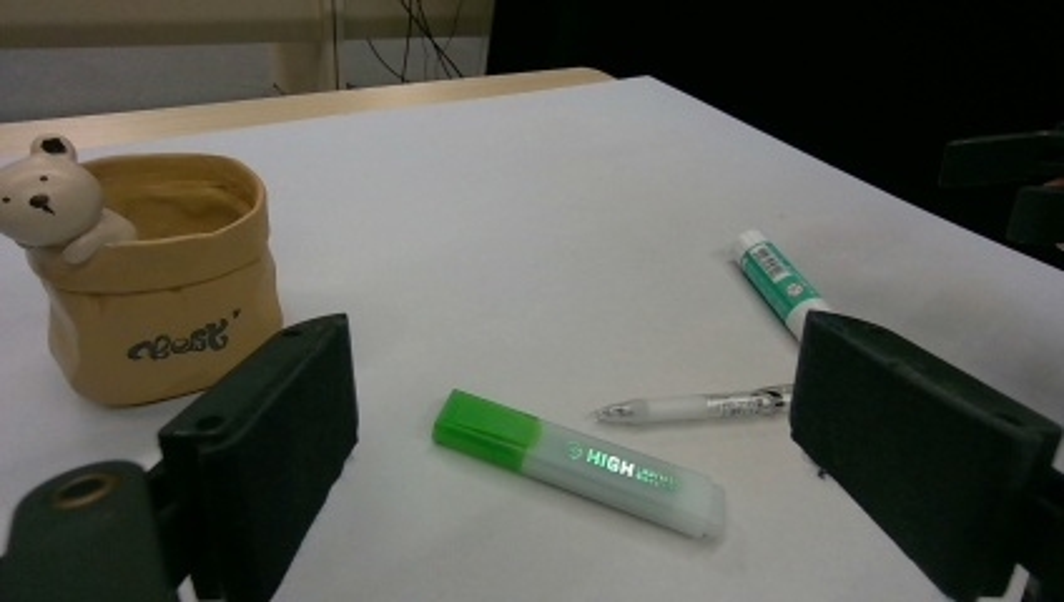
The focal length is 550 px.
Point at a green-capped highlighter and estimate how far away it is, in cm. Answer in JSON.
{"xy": [616, 475], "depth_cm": 21.5}
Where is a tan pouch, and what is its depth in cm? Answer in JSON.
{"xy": [164, 312], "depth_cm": 19.2}
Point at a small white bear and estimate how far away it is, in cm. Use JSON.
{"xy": [56, 216], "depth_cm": 15.7}
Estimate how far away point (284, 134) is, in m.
0.408
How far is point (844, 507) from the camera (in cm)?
23.9
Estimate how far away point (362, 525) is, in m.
0.196
